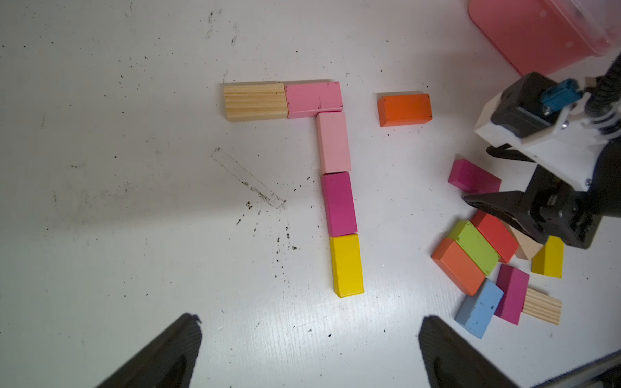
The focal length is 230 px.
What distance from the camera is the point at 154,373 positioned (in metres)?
0.069

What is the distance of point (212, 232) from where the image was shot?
225 millimetres

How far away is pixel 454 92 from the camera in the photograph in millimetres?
294

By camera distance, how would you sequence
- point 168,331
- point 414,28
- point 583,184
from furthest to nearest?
point 414,28 > point 583,184 > point 168,331

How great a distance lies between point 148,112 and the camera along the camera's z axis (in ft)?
0.726

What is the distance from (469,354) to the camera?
0.229ft

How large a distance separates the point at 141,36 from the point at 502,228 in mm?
440

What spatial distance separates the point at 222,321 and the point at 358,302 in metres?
0.141

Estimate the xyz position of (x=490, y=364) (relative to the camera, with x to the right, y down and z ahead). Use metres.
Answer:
(0.053, 0.047, 0.067)

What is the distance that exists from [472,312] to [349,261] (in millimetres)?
159

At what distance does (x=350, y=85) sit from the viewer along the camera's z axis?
0.874ft

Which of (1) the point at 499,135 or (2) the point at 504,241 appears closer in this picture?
(1) the point at 499,135

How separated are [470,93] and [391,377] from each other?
0.338 m

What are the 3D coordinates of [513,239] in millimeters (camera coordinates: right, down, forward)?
(248, 52, 277)

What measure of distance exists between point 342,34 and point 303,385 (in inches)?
14.21

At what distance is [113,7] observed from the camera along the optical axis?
22.3 cm

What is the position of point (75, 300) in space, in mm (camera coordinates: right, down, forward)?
(-204, 87, 199)

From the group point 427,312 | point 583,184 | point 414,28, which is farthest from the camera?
point 414,28

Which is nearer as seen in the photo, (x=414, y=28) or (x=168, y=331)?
(x=168, y=331)

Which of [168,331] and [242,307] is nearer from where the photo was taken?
[168,331]

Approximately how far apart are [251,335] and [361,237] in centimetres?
14.6

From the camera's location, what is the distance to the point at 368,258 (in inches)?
10.04

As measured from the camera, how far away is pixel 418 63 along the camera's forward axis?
0.942 ft
